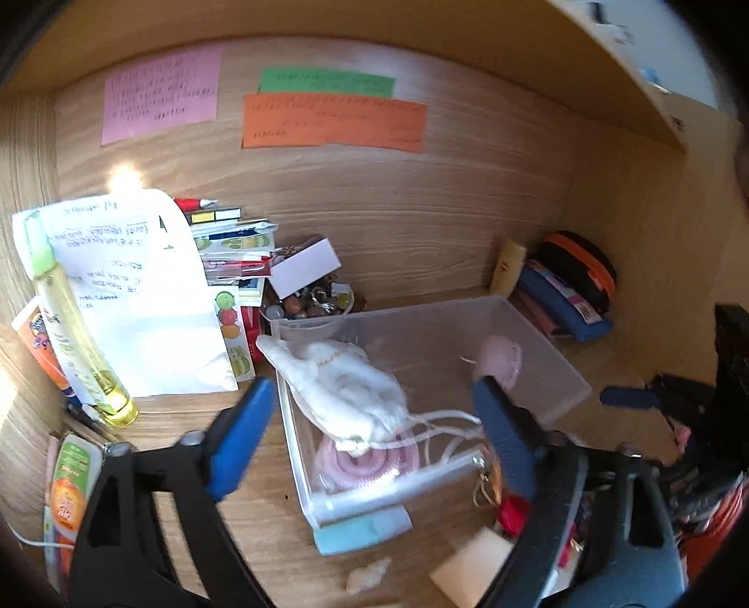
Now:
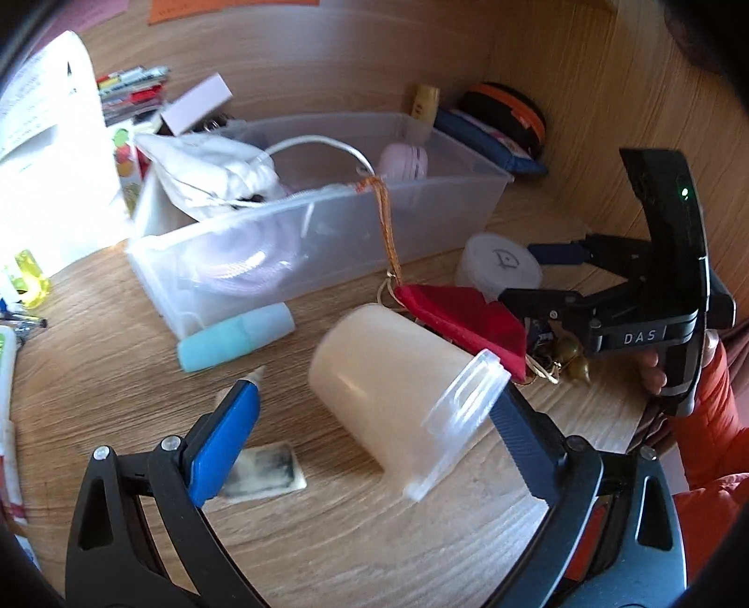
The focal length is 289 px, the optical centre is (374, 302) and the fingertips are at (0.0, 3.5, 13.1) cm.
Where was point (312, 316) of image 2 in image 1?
[423, 513]
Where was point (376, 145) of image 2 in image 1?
[477, 335]
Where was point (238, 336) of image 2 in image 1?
[370, 535]
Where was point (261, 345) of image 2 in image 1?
[386, 539]
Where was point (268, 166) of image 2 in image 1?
[402, 404]
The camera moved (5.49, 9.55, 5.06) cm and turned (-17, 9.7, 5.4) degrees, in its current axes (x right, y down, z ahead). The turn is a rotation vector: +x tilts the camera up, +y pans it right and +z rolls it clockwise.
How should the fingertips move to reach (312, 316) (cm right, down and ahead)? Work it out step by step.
Same point in image 1: (423, 513)
Lens distortion: too large to triangulate
Estimated depth ≈ 17.7 cm
Right of the camera = (x - centre x) * depth / focal length = (312 - 374) * 17.7 / 289 = -3.8 cm
Down from the camera = (y - centre y) * depth / focal length = (316 - 302) * 17.7 / 289 = 0.9 cm
Offset = (right, down, depth) - fingertips = (-3.8, 0.9, 17.7) - (0.0, 3.5, 13.1) = (-3.8, -2.6, 4.6) cm
Between the fingers? no
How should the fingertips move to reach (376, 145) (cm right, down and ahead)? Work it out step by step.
Same point in image 1: (477, 335)
Lens distortion: too large to triangulate
Estimated depth ≈ 29.0 cm
Right of the camera ≈ 0.3 cm
Down from the camera ≈ -17.7 cm
Offset = (right, down, depth) - fingertips = (0.3, -17.7, 29.0) - (0.0, 3.5, 13.1) = (0.3, -21.2, 15.9) cm
Between the fingers? no
